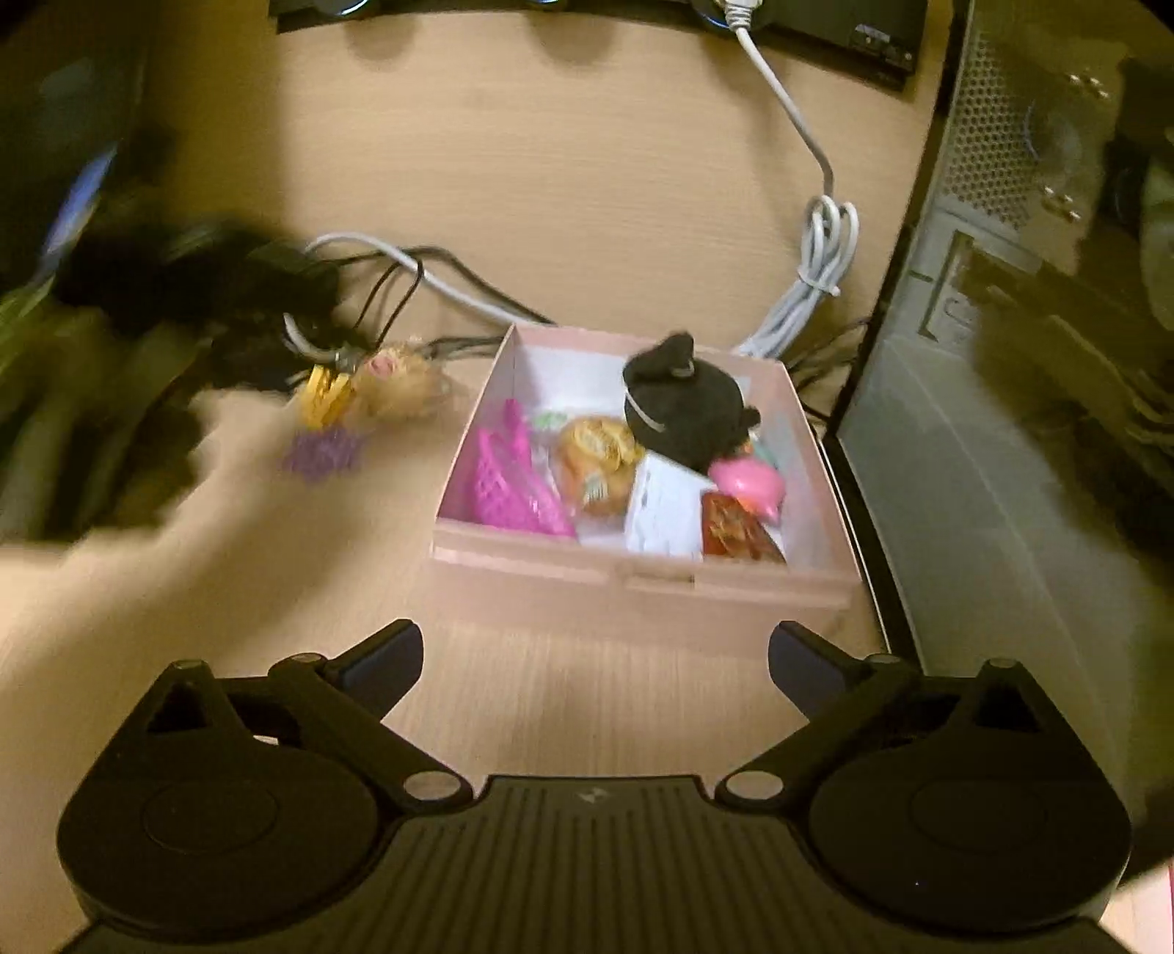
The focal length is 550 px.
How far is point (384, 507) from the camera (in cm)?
30.6
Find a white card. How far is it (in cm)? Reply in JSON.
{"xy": [663, 505], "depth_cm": 29.9}
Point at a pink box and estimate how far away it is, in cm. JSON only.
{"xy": [637, 579], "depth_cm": 24.6}
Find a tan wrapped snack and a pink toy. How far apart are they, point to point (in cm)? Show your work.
Tan wrapped snack: pixel (400, 381), depth ~ 37.3 cm
Pink toy: pixel (748, 477), depth ~ 33.4 cm
Difference across the image ~ 24.6 cm
Depth difference = 37.3 - 33.4 = 3.9 cm
Straight-line distance = sqrt(difference across the image**2 + depth difference**2) = sqrt(24.6**2 + 3.9**2) = 24.9 cm
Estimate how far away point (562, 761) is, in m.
0.213
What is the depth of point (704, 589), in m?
0.248
